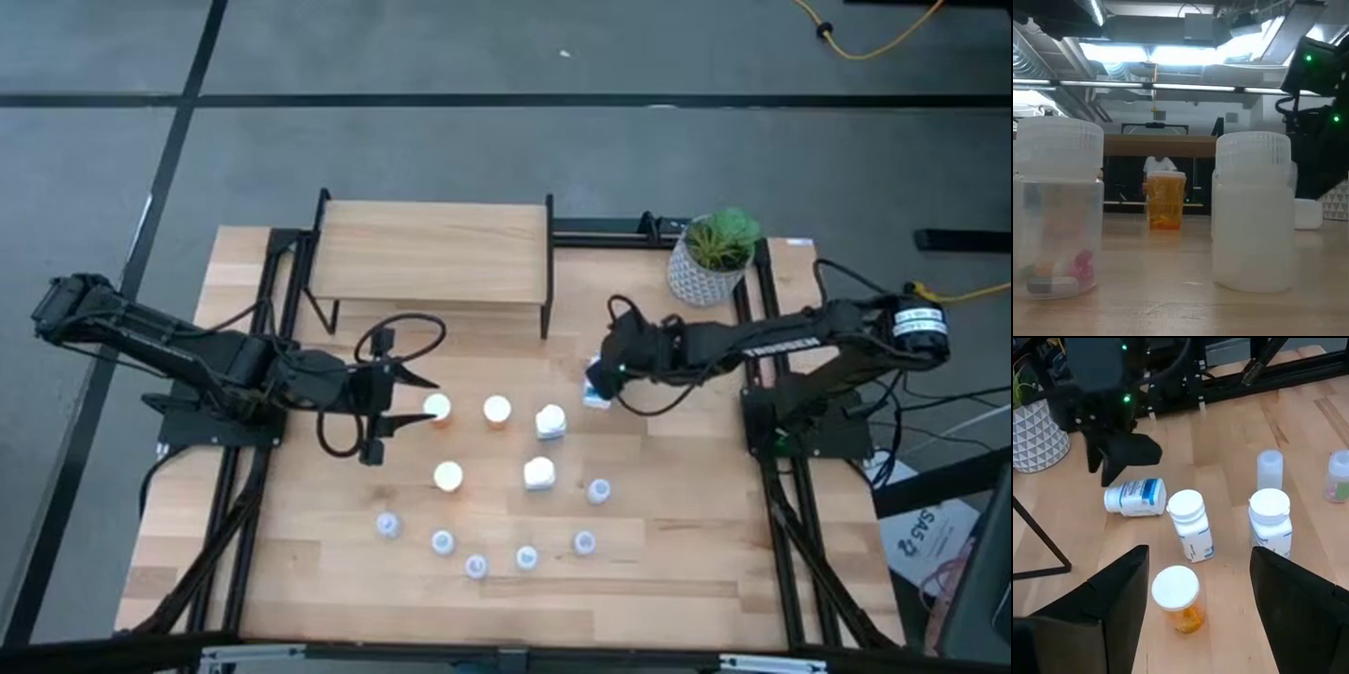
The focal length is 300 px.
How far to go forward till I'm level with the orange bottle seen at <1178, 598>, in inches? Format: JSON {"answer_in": 5.4}
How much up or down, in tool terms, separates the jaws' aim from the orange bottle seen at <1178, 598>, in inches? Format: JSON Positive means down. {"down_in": 4.6}
